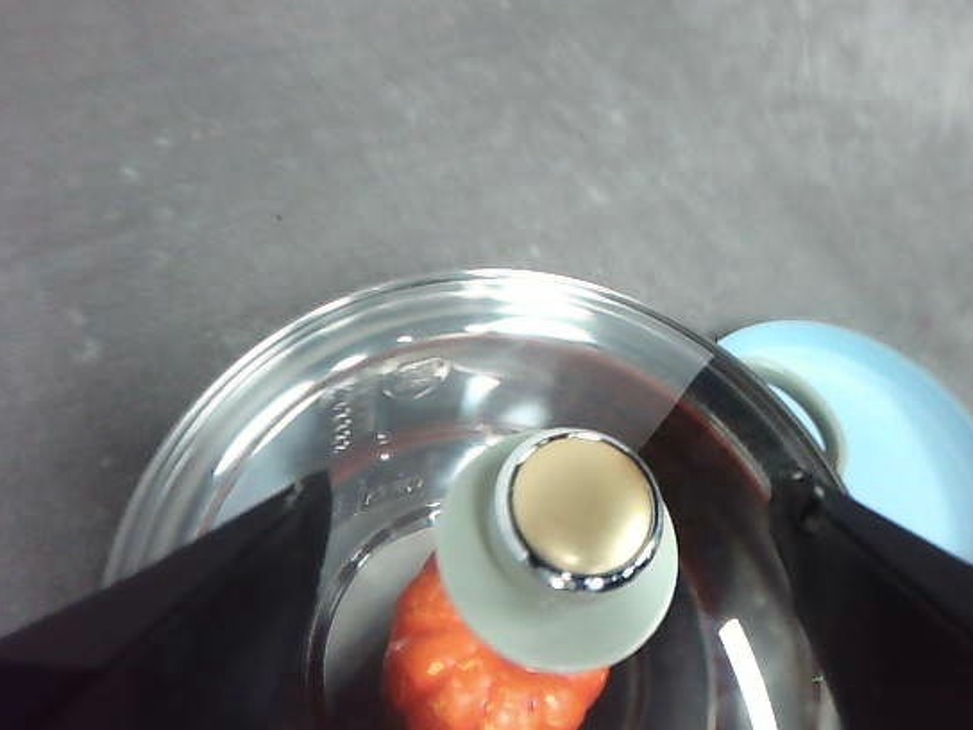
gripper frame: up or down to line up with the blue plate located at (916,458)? It's down in the gripper's frame.
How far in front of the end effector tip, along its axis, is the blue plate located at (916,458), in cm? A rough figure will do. About 31 centimetres along the axis.
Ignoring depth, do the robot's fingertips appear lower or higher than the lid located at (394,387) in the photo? In the photo, the robot's fingertips appear lower than the lid located at (394,387).
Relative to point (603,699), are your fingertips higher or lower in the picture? The fingertips are higher in the picture.
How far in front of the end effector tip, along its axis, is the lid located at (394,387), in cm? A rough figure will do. About 17 centimetres along the axis.
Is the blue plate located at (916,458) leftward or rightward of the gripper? Looks like right.
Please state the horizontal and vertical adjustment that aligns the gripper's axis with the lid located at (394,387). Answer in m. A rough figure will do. Shift 0.06 metres to the left and 0.06 metres down.
